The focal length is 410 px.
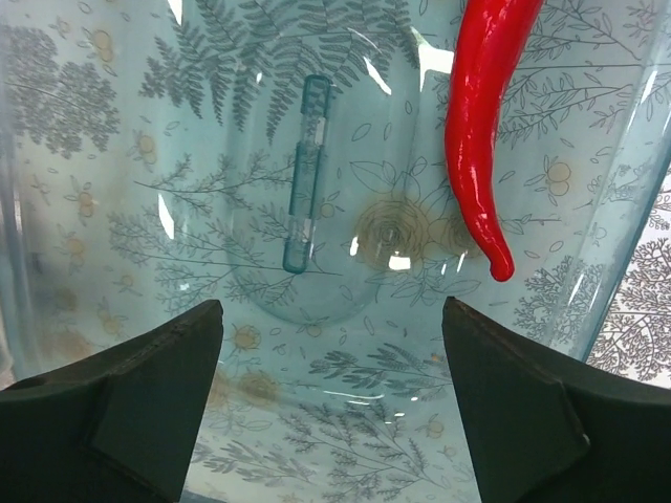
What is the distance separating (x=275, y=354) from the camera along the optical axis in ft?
0.876

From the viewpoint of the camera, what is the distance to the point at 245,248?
0.815ft

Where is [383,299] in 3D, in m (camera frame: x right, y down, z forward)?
(0.027, 0.025, 0.239)

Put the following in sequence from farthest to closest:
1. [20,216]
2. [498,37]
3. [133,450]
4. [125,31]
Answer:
[20,216], [125,31], [498,37], [133,450]

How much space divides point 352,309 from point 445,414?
88mm

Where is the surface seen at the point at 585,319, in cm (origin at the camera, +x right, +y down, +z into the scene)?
(13.3, 3.4, 21.8)

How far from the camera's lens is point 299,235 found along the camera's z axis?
0.780ft

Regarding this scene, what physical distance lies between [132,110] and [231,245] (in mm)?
96

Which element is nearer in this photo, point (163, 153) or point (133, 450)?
point (133, 450)

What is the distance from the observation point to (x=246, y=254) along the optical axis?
0.249 meters

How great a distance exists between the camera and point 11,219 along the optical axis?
28.1 cm

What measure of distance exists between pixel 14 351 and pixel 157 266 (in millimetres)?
163

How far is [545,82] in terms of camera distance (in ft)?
0.619

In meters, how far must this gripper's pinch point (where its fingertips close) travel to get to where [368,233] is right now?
0.088

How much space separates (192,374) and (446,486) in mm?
224

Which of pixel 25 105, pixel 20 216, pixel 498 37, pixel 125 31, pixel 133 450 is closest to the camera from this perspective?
pixel 133 450

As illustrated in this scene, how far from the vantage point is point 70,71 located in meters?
0.238

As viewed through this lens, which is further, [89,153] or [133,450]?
[89,153]

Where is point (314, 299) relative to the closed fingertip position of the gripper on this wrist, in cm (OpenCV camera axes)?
(-1.2, 0.7, 9.9)

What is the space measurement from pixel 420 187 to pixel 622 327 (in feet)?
0.425

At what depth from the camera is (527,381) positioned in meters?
0.084

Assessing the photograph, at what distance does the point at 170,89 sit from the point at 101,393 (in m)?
0.201

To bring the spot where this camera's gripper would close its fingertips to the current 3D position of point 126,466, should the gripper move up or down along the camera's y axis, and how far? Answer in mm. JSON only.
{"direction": "down", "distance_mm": 23}

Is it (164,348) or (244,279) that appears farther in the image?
(244,279)

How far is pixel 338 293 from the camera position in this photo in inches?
9.60

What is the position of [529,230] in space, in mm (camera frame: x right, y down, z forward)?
(99, -13, 210)

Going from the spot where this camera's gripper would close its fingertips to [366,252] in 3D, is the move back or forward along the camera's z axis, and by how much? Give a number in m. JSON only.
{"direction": "forward", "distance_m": 0.083}
